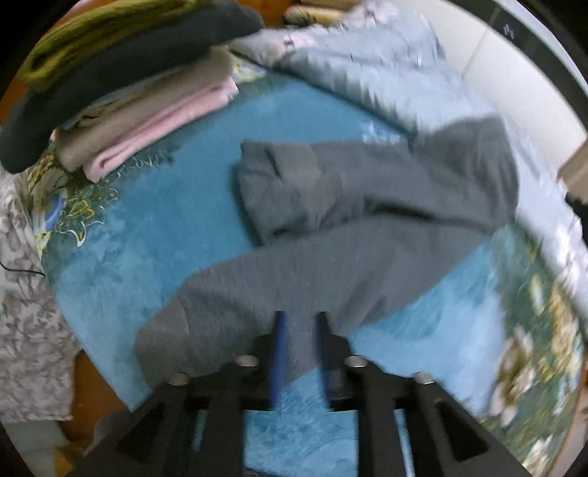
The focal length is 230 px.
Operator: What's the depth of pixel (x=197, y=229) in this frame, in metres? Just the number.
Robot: 0.228
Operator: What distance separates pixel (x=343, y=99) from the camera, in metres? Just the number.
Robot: 0.375
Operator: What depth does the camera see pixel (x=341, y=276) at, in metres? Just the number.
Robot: 0.203
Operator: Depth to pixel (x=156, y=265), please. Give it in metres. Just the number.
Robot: 0.206
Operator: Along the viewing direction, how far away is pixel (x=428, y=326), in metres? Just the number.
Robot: 0.220
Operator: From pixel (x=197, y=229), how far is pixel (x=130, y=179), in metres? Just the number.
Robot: 0.147
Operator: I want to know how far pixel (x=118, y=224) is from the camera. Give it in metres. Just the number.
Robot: 0.215
